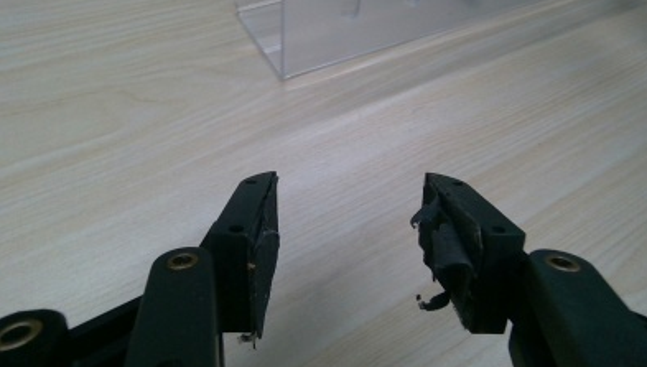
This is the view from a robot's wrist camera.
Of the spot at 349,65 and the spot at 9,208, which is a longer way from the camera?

spot at 349,65

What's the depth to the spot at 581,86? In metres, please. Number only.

0.210

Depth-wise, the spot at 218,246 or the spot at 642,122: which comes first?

spot at 218,246

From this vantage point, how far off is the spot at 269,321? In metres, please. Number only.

0.127

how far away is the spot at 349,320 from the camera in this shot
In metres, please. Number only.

0.129

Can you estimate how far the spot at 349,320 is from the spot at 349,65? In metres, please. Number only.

0.135

